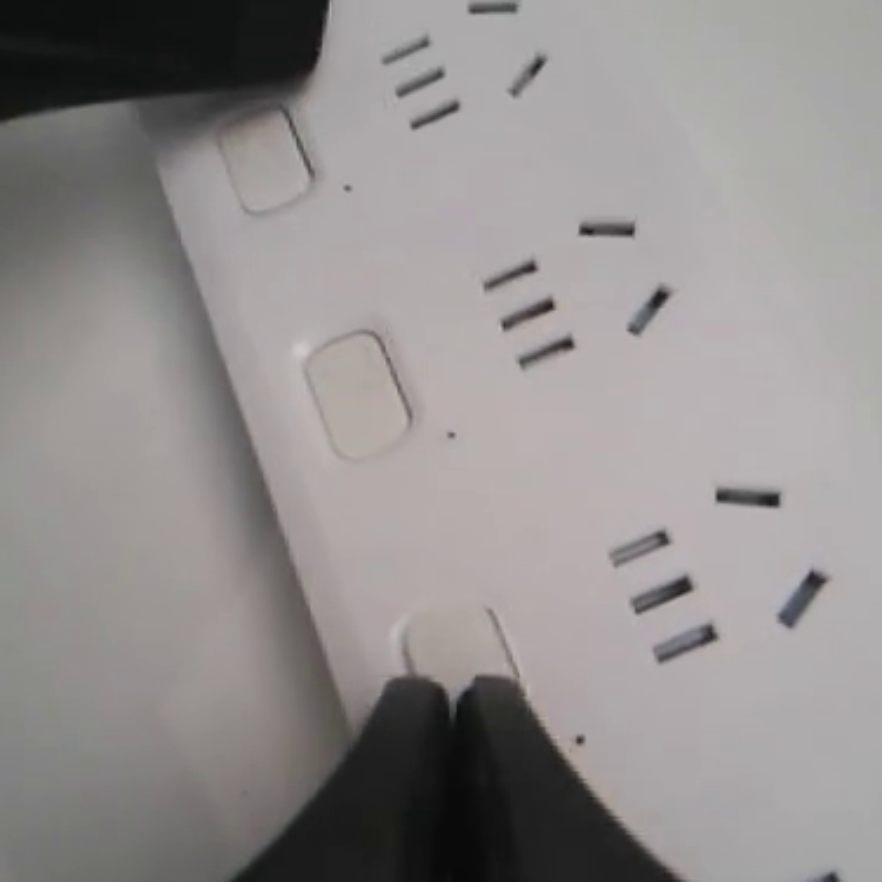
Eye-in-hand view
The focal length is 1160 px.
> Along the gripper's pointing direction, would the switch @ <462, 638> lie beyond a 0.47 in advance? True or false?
true
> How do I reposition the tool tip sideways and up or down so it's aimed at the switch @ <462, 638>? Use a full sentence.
The in-plane displacement between the gripper axis and the switch @ <462, 638> amounts to 0.1 in to the right and 0.3 in up.
